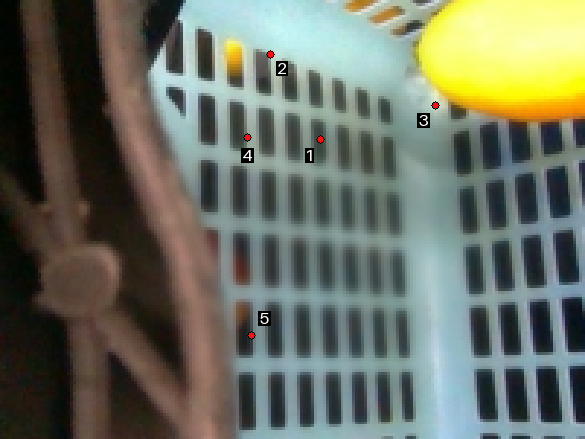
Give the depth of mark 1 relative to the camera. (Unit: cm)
32.8cm.
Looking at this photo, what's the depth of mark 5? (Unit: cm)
28.0cm.
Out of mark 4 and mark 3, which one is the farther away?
Mark 3.
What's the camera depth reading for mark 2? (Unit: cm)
31.4cm.
